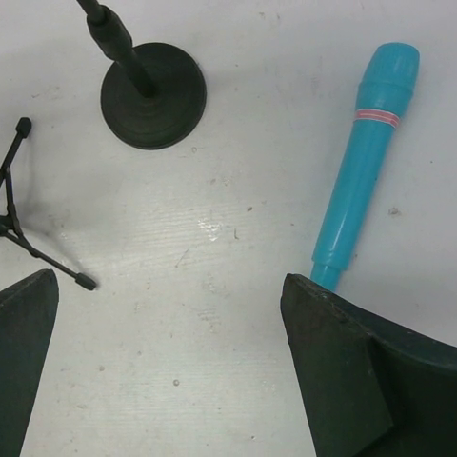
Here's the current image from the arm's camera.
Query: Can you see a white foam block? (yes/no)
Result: No
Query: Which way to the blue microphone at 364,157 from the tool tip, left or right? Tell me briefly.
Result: From what I can see, right.
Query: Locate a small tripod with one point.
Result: 0,224
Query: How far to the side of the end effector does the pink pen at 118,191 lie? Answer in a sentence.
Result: I can't tell, because I don't see any pink pen.
